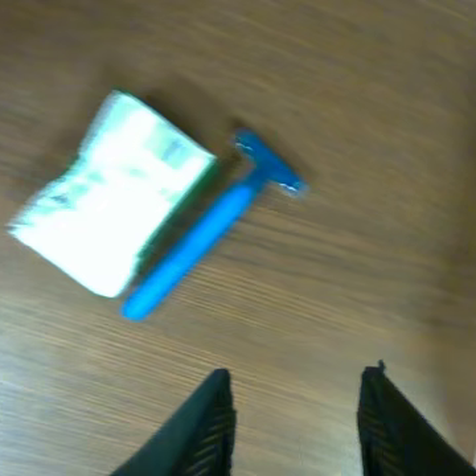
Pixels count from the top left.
<question>real length of the small green packet at (89, 222)? In cm, please.</question>
<answer>about 8.4 centimeters</answer>
<question>Estimate how far from the lens the small green packet at (89, 222) is. In cm, please.</question>
<answer>about 19.6 centimeters</answer>
<question>Width of the small green packet at (89, 222) greater than 2 centimeters?</question>
<answer>yes</answer>
